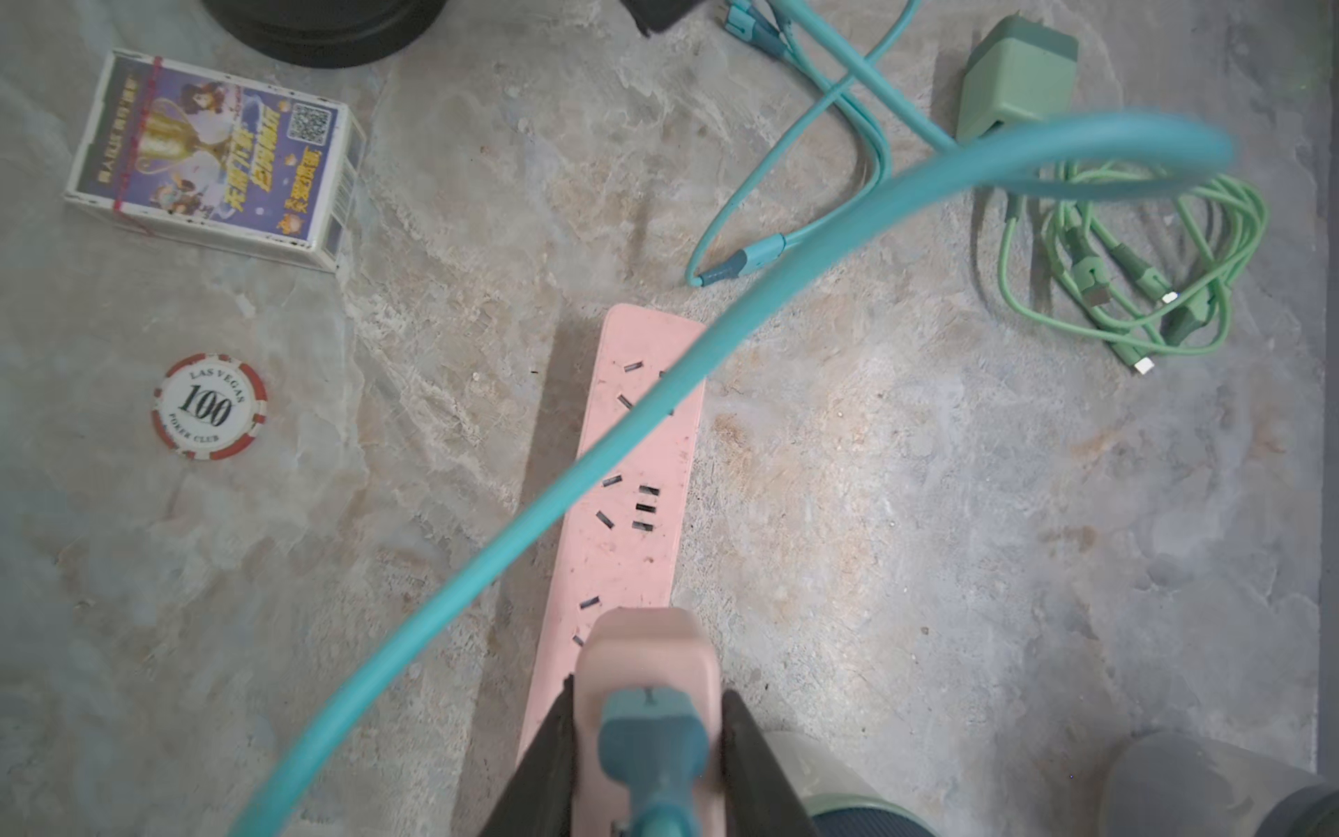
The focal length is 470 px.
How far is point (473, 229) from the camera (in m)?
0.20
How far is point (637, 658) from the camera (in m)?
0.08
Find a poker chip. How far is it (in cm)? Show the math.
Pixel: (211, 393)
Edges: (206, 458), (213, 353)
Size in the image = √((213 − 206)² + (458 − 353)²) = 105 px
Actual size ≈ 3.9 cm
Depth = focal length × actual size / size in the image = 470 × 3.9 / 105 = 17.5 cm
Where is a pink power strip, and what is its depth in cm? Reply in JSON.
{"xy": [625, 524], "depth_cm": 17.1}
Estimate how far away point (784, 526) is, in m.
0.21
